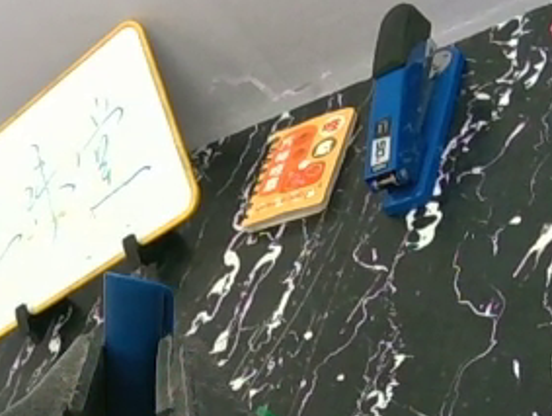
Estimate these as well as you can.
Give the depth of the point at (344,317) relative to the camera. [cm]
46.3 cm

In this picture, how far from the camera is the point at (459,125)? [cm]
52.0 cm

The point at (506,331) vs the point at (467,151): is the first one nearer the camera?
yep

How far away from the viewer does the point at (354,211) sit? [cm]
53.0 cm

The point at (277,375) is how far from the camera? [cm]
46.6 cm

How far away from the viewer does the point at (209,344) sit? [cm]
53.3 cm

